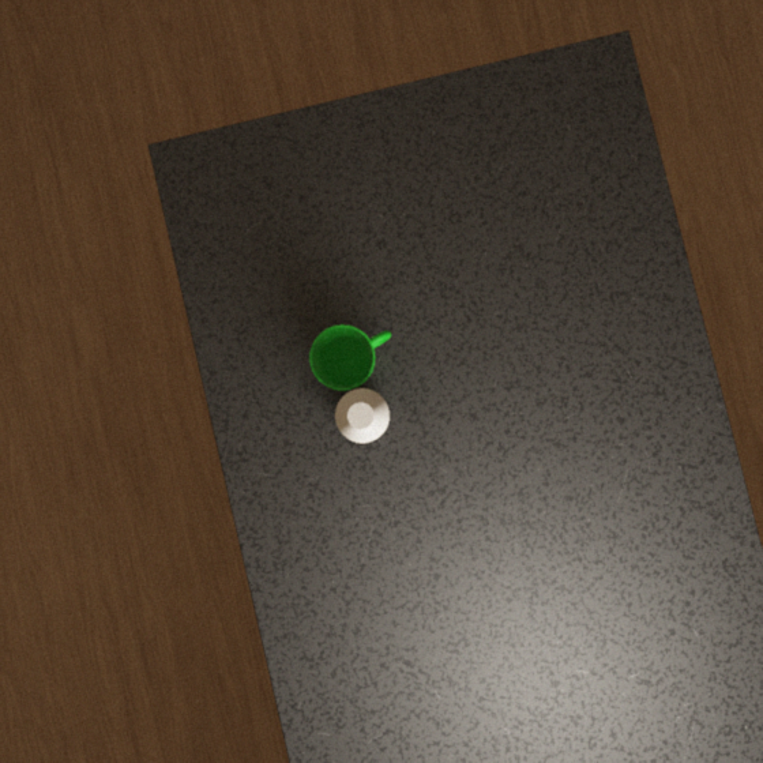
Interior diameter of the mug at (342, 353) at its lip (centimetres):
8.0
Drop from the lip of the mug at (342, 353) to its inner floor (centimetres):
6.9
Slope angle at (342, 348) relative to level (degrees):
0
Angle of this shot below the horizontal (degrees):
88
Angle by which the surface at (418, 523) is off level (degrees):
0
